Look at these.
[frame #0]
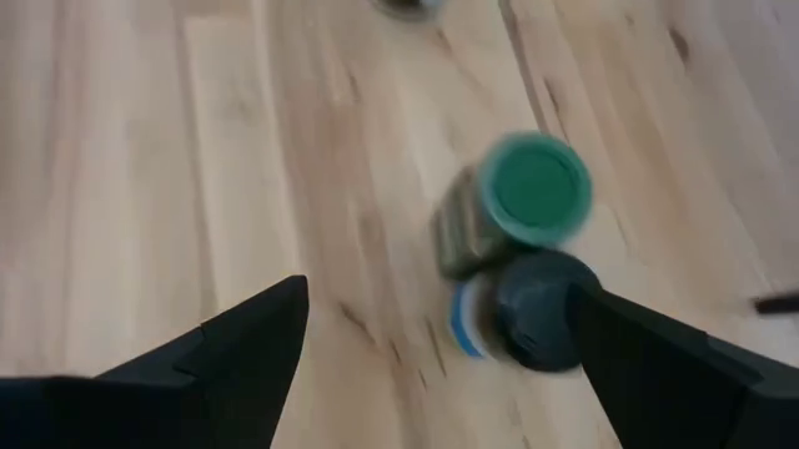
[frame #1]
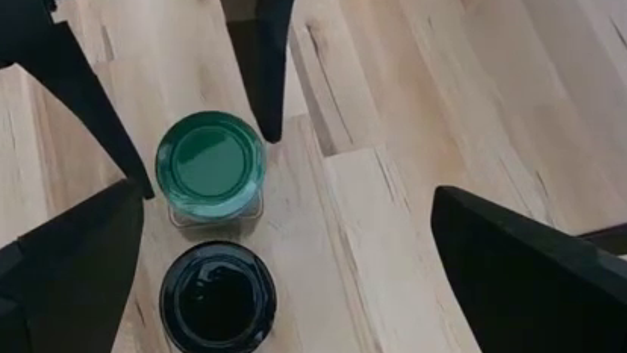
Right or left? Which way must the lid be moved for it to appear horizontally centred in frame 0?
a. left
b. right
a
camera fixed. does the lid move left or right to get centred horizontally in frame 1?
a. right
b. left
a
